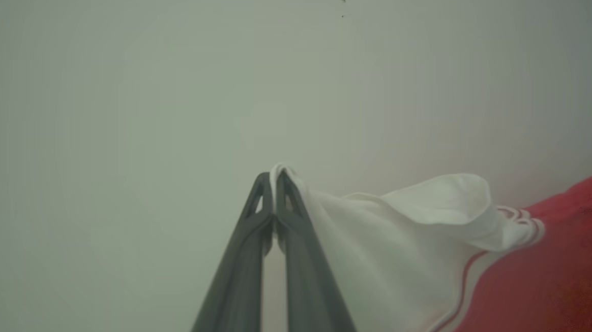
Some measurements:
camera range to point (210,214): 22.7 centimeters.
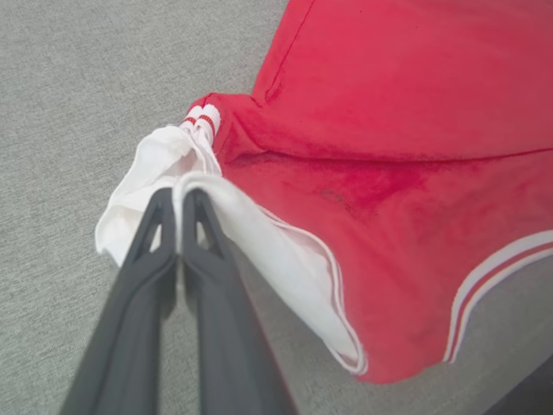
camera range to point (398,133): 26.0 centimeters.
